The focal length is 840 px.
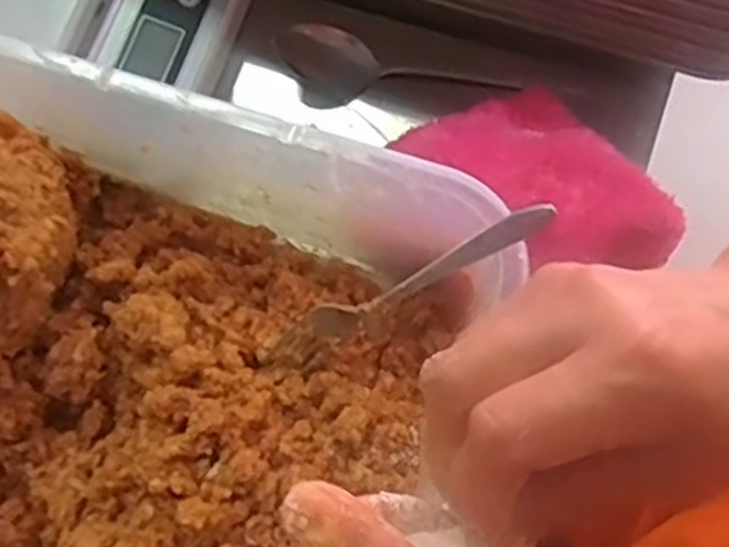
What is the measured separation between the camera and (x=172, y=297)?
16.51 inches

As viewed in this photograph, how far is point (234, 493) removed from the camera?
14.96 inches

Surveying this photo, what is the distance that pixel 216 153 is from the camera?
37.7 cm

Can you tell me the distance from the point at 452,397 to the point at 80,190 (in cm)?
29.7

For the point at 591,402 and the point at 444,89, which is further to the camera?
the point at 444,89

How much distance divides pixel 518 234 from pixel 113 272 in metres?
0.210

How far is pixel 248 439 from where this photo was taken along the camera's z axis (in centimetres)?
39.0

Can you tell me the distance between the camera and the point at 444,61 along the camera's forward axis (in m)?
0.526

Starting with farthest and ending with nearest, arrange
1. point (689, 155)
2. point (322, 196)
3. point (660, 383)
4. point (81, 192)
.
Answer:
1. point (689, 155)
2. point (81, 192)
3. point (322, 196)
4. point (660, 383)

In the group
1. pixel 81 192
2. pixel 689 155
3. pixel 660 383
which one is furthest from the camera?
pixel 689 155

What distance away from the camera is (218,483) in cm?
37.9

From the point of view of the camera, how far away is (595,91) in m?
0.511

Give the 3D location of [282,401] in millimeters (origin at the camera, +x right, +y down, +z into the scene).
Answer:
(-39, 61, 403)

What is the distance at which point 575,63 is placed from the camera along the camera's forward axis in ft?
1.610

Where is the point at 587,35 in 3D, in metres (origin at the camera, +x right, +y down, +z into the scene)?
(0.124, -0.132, 0.461)

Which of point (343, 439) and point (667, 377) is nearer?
point (667, 377)

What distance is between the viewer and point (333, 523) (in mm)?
212

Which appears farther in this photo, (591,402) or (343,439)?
(343,439)

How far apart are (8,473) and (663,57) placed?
0.403 metres

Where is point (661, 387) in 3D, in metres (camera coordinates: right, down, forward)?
(0.072, 0.028, 0.201)

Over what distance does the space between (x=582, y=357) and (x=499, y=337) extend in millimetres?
24

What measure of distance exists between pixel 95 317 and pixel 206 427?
9.4cm

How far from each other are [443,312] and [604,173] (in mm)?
109
